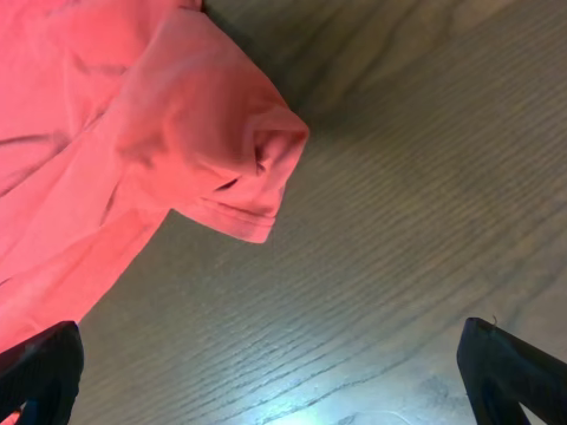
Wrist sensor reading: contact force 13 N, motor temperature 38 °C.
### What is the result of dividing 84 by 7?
The result of dividing 84 by 7 is 12.

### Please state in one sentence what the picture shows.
The picture shows a rumpled coral-red cloth on a brown wood-grain surface, with two black gripper fingers at the lower edges.

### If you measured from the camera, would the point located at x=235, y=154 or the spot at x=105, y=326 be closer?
The point located at x=235, y=154, it seems.

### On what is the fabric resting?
The fabric is resting on a surface with a wood-grain appearance.

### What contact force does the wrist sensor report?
The wrist sensor reports a contact force of 13 N.

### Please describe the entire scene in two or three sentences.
A crumpled piece of coral-red fabric lies across the upper left of a brown surface with visible wood grain. Two dark gripper fingertips appear at the lower left and lower right edges. The rest of the surface is largely bare, with a pale sheen near the bottom.

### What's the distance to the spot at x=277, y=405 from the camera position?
Estimated at 24.9 centimetres.

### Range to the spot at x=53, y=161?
The depth is 27.4 centimetres.

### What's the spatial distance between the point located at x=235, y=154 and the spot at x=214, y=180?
Just about 2.1 centimetres.

